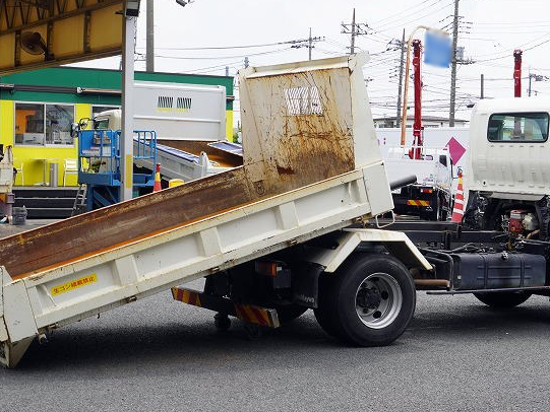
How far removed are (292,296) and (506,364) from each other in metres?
1.99

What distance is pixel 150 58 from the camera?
118 feet

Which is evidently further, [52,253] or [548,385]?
[52,253]

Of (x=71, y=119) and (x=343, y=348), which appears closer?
(x=343, y=348)

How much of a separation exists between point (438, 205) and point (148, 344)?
18114mm

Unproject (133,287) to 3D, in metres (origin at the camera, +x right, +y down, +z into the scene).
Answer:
(-1.09, 0.63, 7.37)

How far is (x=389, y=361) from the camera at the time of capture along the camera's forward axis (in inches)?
317

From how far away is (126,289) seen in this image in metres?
7.35

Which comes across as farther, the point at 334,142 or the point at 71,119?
the point at 71,119

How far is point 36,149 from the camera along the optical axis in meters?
28.1

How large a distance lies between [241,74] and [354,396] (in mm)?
4213

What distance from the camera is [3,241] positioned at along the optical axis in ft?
29.2

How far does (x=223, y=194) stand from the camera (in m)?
9.88

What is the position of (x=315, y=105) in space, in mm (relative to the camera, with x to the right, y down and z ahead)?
(388, -964, 9048)

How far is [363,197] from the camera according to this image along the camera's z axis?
328 inches

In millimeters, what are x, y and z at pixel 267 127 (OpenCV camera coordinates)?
(-72, -807, 9736)

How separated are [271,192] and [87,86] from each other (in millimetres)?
20077

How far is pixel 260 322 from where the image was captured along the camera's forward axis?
8593mm

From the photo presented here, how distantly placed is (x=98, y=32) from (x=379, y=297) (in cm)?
1168

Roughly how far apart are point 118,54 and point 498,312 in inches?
379

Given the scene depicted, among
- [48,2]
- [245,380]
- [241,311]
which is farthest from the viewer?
[48,2]

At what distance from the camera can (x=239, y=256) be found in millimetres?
7795

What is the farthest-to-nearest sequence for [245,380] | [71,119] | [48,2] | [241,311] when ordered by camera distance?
[71,119], [48,2], [241,311], [245,380]
